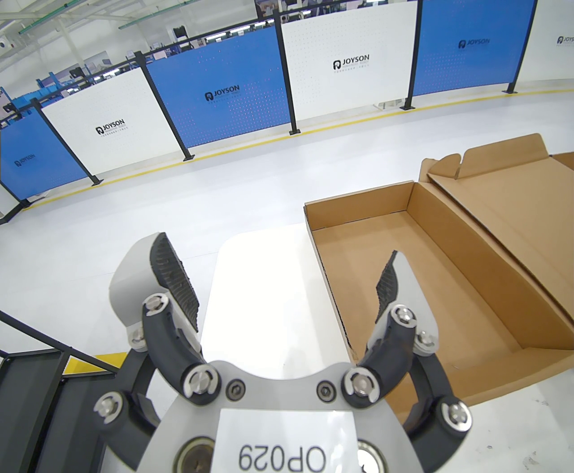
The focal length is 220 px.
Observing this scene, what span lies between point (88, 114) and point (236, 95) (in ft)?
5.898

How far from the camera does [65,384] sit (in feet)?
2.501

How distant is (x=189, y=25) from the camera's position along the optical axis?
2788 millimetres

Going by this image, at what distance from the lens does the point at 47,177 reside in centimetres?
281.0

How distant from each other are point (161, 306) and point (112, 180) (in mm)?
3689

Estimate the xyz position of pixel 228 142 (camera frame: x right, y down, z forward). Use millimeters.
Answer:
(-672, -1328, 2894)

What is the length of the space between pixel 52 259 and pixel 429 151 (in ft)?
11.914

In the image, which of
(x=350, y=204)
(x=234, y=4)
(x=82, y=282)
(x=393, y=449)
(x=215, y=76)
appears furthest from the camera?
(x=234, y=4)

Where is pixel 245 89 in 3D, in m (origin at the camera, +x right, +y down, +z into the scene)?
(-0.392, -1.798, 2.501)

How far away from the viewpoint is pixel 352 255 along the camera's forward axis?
377 millimetres

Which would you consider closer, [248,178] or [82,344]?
[82,344]

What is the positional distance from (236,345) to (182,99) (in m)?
3.035

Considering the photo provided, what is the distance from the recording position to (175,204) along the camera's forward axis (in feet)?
6.857

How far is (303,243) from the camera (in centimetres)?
42.4

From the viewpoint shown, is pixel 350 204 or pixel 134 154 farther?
pixel 134 154

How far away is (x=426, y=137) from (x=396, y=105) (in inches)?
45.07

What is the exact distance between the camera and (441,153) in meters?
1.857

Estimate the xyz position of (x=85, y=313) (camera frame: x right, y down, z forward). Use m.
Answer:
(-1.268, 0.482, 1.345)

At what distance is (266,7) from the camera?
7.368 feet

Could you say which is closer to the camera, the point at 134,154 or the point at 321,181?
the point at 321,181

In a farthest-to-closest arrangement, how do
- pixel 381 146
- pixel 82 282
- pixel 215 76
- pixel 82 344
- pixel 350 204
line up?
1. pixel 215 76
2. pixel 381 146
3. pixel 82 282
4. pixel 82 344
5. pixel 350 204

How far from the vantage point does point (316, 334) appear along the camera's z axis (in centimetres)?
29.7

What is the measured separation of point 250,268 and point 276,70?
2.836 meters
